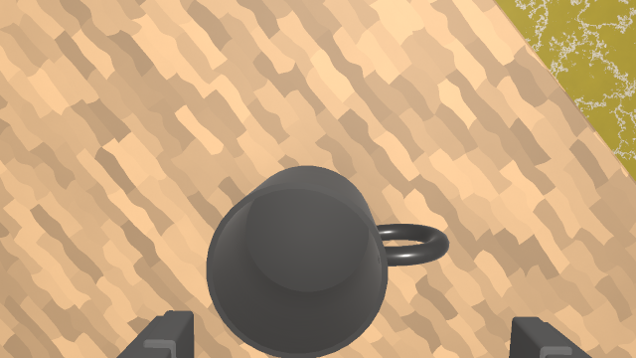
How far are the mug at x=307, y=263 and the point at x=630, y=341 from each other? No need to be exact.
Looks like 0.22m.

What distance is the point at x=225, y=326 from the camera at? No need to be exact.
The depth is 0.32m.

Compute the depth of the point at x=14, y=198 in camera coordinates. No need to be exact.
Looks like 0.31m.

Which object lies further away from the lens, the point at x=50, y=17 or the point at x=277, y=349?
That would be the point at x=50, y=17.

